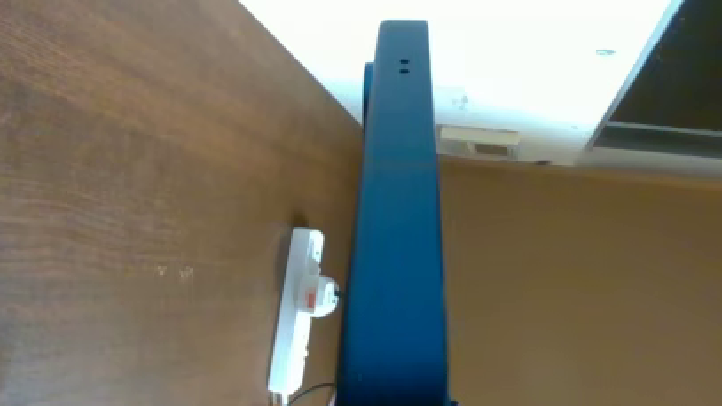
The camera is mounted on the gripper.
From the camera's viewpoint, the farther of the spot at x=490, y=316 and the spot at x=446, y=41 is the spot at x=490, y=316.
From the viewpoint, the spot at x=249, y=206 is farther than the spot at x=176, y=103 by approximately 14.1 cm.
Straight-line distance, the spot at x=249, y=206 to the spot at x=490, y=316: 58.0 cm.
